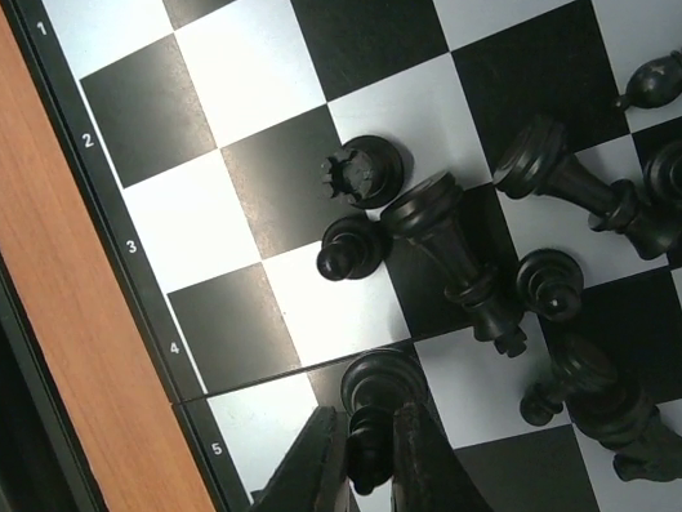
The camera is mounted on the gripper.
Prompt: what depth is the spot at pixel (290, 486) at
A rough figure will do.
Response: Roughly 6cm

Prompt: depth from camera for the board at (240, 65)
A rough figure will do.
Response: Roughly 13cm

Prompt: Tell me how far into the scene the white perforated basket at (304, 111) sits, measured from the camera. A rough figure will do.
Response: Not in this picture

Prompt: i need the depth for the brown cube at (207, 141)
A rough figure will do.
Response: Not in this picture

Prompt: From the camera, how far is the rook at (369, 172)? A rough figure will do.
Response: Roughly 10cm

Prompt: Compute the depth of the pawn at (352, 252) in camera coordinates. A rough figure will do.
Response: Roughly 11cm

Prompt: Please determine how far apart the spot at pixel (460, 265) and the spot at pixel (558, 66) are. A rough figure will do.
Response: Roughly 5cm

